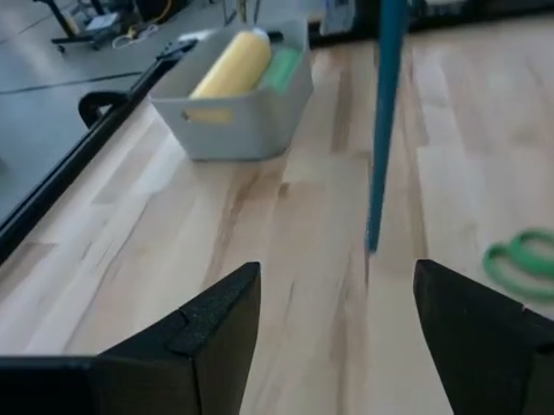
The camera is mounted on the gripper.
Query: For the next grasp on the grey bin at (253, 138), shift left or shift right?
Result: left
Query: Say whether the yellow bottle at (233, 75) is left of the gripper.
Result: Yep.
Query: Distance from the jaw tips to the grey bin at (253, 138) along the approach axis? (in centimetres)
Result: 29
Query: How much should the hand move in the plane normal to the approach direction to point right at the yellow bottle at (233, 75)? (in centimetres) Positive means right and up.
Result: [-9, 6]
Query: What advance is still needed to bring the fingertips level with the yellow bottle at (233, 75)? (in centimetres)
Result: 33
